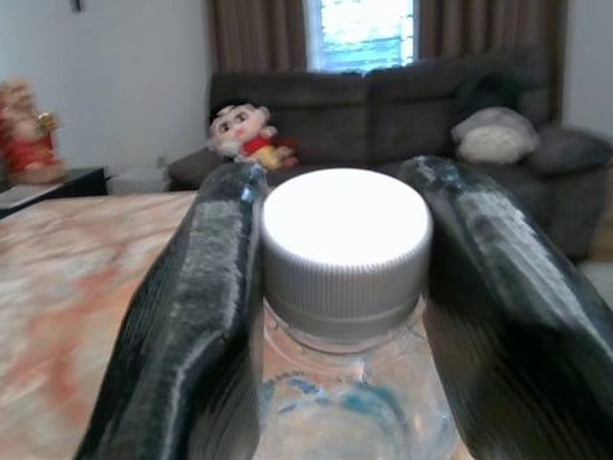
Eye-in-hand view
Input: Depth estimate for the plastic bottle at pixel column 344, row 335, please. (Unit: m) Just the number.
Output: 0.075
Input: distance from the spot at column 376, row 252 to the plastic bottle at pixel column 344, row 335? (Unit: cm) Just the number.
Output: 1.4
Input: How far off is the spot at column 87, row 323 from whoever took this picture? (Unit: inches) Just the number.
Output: 19.9
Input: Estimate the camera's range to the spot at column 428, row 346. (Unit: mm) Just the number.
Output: 80
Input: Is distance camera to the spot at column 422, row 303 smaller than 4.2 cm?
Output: no
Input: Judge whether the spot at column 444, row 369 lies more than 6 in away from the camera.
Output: no
